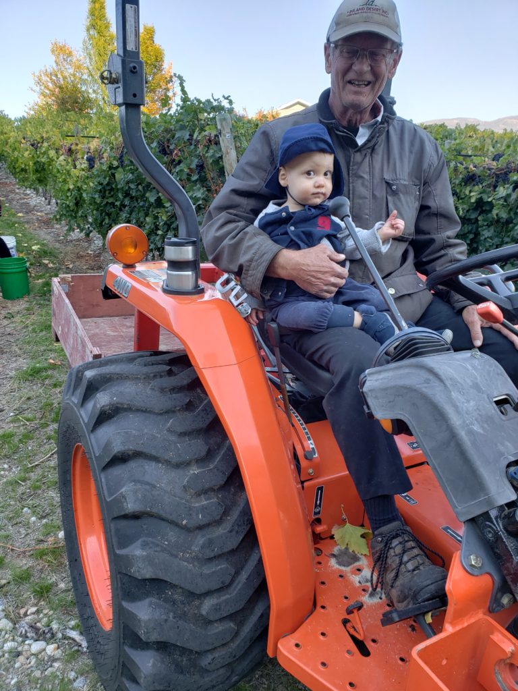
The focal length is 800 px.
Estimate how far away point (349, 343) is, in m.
1.674
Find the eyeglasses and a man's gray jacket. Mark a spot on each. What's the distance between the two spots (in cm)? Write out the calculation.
Eyeglasses: pixel (370, 53), depth: about 195.7 cm
Man's gray jacket: pixel (369, 196), depth: about 202.0 cm
Difference in the image plane: about 33.4 cm
Depth difference = 202.0 - 195.7 = 6.3 cm
Straight-line distance = sqrt(difference in the image plane^2 + depth difference^2) = sqrt(33.4^2 + 6.3^2) = 34.0 cm
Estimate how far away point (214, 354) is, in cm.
156.8
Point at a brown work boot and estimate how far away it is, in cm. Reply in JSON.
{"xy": [404, 567], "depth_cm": 150.9}
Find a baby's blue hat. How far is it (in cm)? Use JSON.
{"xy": [305, 146], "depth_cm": 180.9}
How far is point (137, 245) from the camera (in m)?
2.084
